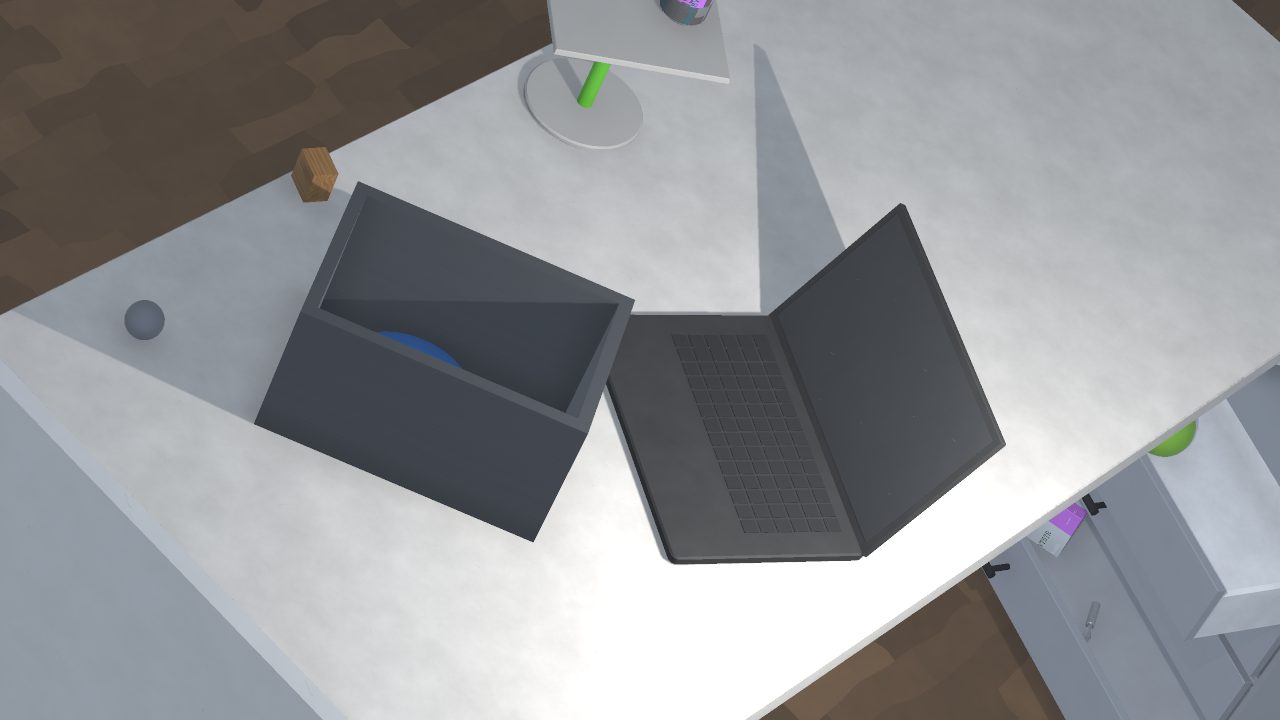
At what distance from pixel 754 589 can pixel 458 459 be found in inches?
13.39

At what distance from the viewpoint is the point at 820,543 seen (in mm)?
4277

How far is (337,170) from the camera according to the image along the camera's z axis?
4.418m

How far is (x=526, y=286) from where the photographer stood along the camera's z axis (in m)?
4.192

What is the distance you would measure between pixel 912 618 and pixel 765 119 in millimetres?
869

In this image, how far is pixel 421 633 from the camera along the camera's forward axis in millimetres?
4036

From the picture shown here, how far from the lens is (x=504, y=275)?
4189 millimetres

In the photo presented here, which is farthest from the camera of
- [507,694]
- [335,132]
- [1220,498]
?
[335,132]

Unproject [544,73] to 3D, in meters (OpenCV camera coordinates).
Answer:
(-0.105, -0.315, 4.615)

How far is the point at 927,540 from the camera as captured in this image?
4.348m

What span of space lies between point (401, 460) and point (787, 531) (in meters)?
0.417

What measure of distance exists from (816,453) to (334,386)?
22.03 inches

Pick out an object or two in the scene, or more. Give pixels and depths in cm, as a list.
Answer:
- ball (144, 320): 413.8 cm

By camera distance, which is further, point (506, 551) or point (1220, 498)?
point (1220, 498)

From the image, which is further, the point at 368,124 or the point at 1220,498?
the point at 368,124

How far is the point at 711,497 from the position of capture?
426.8 centimetres

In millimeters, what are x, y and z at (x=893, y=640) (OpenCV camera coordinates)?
(317, 351, 5264)

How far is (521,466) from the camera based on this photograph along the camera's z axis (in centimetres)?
409.6
